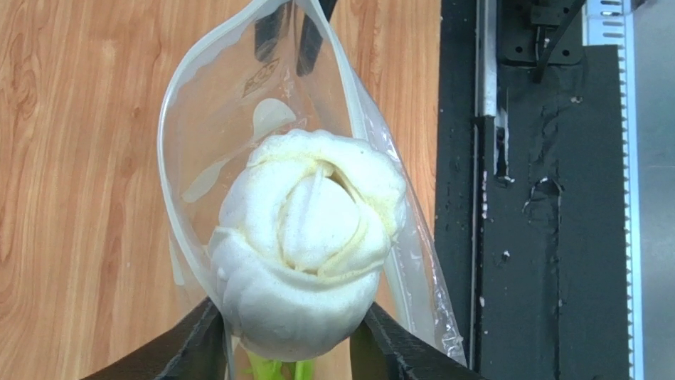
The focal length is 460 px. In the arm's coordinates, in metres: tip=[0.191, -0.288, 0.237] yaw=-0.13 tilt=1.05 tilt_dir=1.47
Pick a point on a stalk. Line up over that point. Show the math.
Stalk: at (306, 244)
Where the gripper would land: (290, 306)
Offset right in the picture ≈ 0.007 m
Offset up in the picture ≈ 0.012 m
Picture right, in the arm's axes = (cos(yaw), sin(yaw)) = (cos(-0.13), sin(-0.13)) = (0.992, -0.130)
Picture up, in the arm's axes = (-sin(yaw), cos(yaw)) = (0.130, 0.992)
Move = offset right × picture right + offset up × picture up = 0.007 × (0.992, -0.130) + 0.012 × (0.130, 0.992) = (0.009, 0.011) m
New position = tip + move = (0.191, -0.288) + (0.009, 0.011) = (0.200, -0.277) m
Length of the move = √(0.009² + 0.011²) = 0.014 m
Lined up already (within 0.02 m)? 0.014 < 0.02, so yes
